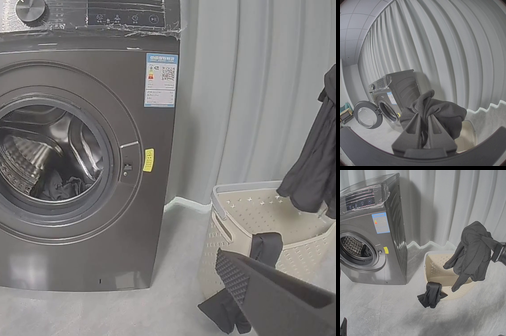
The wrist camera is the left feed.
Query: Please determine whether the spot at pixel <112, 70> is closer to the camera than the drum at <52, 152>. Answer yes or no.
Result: Yes.
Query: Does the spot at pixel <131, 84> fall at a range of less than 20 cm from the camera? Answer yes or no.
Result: No.
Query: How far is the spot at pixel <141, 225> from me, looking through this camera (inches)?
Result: 24.0 in.
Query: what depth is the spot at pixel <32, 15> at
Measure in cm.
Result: 31.0 cm.
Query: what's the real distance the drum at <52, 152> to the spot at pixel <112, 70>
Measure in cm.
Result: 45.7 cm.
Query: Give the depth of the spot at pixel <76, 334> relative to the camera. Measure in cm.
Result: 55.3 cm.
